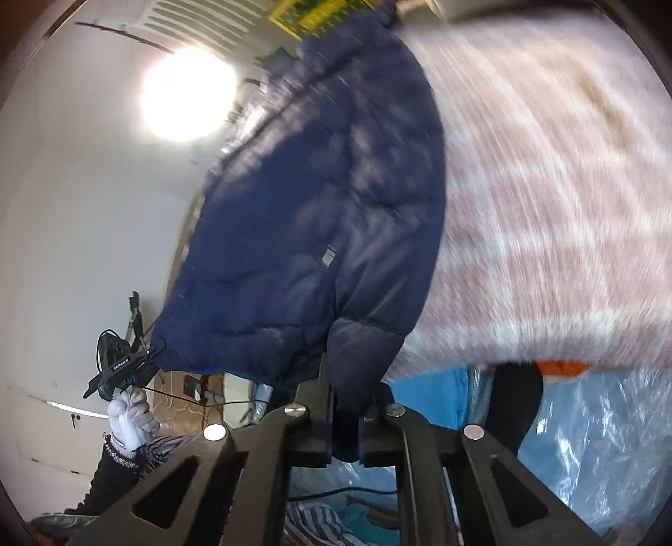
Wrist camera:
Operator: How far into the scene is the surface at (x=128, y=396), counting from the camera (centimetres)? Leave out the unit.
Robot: 32.2
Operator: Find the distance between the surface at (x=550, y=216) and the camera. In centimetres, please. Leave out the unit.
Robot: 8.3
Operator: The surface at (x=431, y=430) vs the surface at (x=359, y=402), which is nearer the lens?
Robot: surface at (x=431, y=430)
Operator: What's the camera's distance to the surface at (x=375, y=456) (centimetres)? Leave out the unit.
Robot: 6.3
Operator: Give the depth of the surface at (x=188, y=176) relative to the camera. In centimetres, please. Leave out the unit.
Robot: 218.9
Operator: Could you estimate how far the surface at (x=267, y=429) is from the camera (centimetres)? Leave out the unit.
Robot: 6.6
